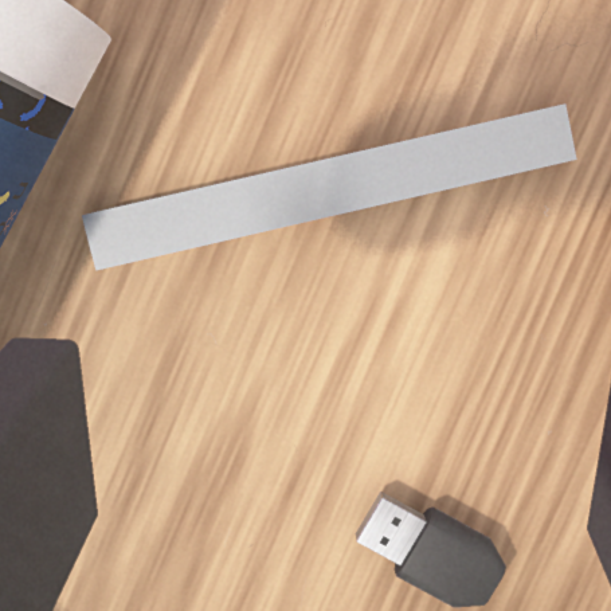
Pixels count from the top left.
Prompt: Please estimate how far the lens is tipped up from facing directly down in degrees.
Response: 6°

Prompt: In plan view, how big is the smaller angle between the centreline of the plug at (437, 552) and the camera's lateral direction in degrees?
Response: 30°

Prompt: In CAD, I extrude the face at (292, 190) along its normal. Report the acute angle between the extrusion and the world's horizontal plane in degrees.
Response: 90°

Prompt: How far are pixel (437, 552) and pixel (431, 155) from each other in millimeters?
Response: 90 mm

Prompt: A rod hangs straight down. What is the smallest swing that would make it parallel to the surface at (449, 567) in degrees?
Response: 90°

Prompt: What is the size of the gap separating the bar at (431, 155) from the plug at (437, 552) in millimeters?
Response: 65 mm

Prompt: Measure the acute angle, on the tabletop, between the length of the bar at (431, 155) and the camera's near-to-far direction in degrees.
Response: 75°

